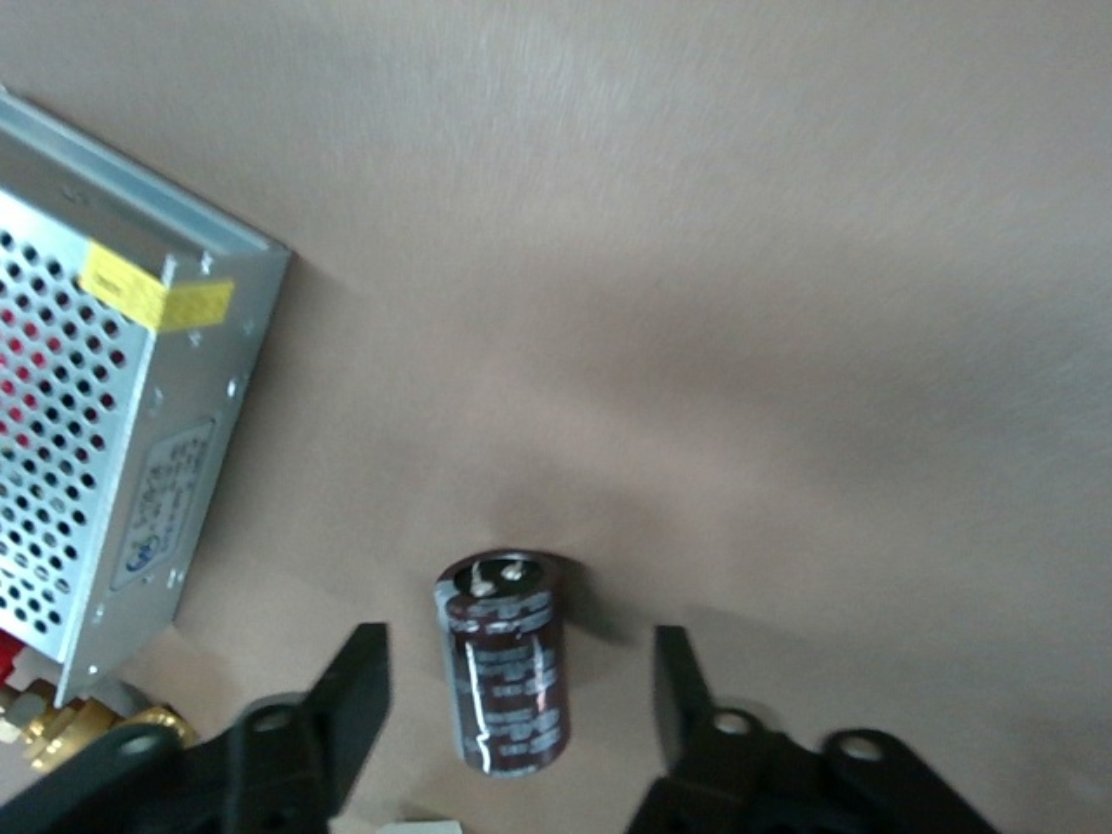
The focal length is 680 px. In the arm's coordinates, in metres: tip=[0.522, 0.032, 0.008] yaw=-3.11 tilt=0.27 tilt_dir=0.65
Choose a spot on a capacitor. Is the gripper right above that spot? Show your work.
Capacitor: at (506, 661)
Going straight down, the gripper lands at: (519, 679)
Offset right in the picture ≈ 0.001 m
Offset up in the picture ≈ 0.014 m
Picture right, in the arm's axes = (cos(yaw), sin(yaw)) = (cos(-3.11), sin(-3.11)) = (-1.000, -0.032)
Picture up, in the arm's axes = (-sin(yaw), cos(yaw)) = (0.032, -1.000)
Move = offset right * picture right + offset up * picture up = 0.001 * (-1.000, -0.032) + 0.014 * (0.032, -1.000) = (-0.001, -0.014) m
Goal = tip + move = (0.522, 0.032) + (-0.001, -0.014) = (0.521, 0.018) m
Length of the move = sqrt((-0.001)^2 + (-0.014)^2) = 0.014 m
Lined up (within 0.02 m)? 0.014 < 0.02, so yes
